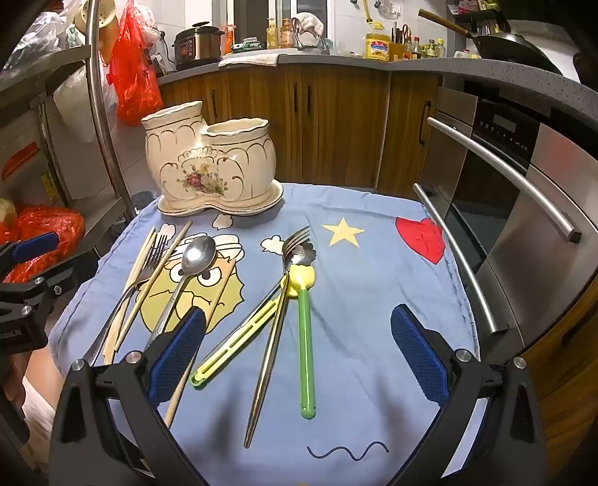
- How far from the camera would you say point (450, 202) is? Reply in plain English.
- Along the camera's viewing axis, point (450, 202) is 19.0in out.
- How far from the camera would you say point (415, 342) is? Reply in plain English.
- Along the camera's viewing axis, point (415, 342) is 3.2in out.
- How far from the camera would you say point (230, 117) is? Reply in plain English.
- Along the camera's viewing axis, point (230, 117) is 39.0in out.
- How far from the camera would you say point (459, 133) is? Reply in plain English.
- Along the camera's viewing axis, point (459, 133) is 13.9in out.
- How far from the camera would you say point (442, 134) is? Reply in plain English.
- Along the camera's viewing axis, point (442, 134) is 18.7in out.
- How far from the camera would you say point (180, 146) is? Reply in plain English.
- Along the camera's viewing axis, point (180, 146) is 8.9in out.
